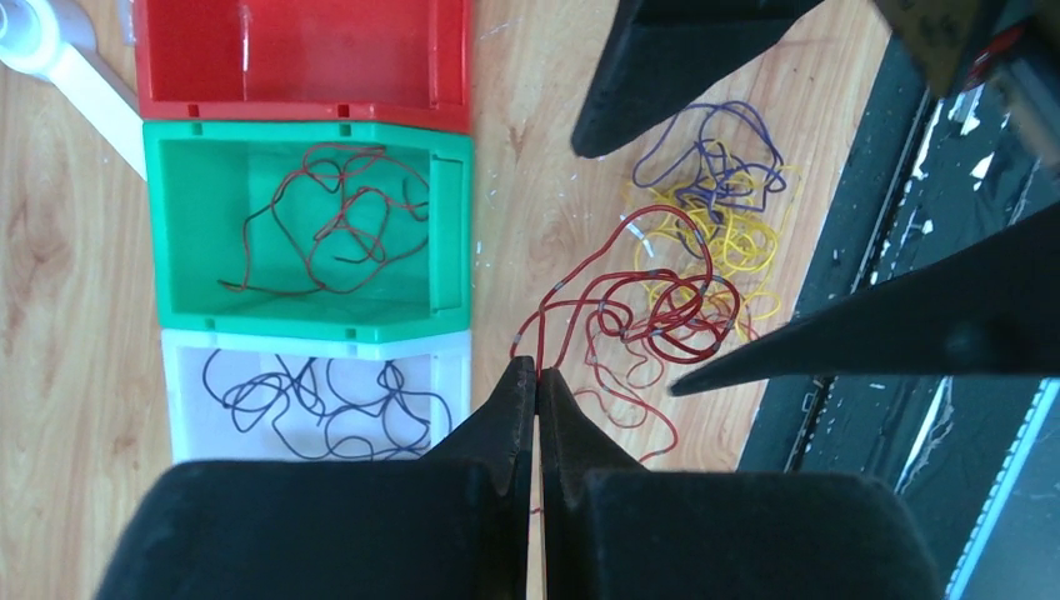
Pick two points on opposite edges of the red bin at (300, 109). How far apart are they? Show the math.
Real size ≈ 18.5 cm
Edge pixels: (136, 67), (470, 67)
Size in pixels = 470 - 136 = 334 px
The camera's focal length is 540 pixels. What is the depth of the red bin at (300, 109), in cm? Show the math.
Distance from the camera = focal length · real size / size in pixels = 540 · 18.5 / 334 = 29.9 cm
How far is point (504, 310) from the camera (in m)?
0.38
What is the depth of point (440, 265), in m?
0.33
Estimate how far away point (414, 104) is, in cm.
35.6
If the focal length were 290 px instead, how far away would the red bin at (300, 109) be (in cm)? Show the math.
Distance from the camera = focal length · real size / size in pixels = 290 · 18.5 / 334 = 16.1 cm
